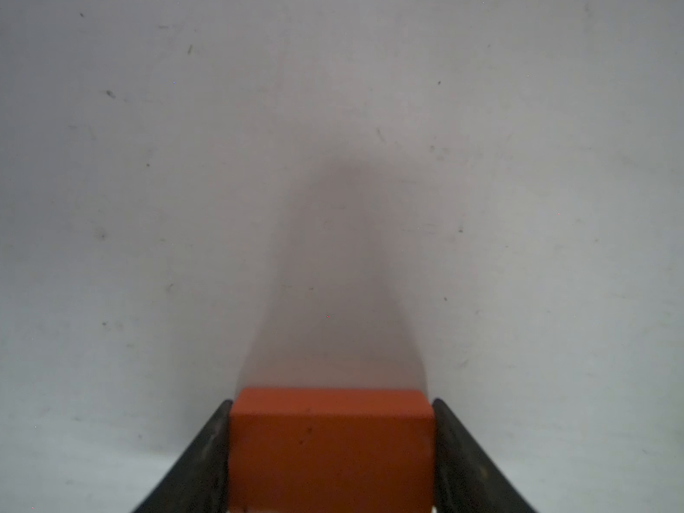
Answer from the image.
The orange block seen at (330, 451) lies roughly 0.013 meters from the fingertips.
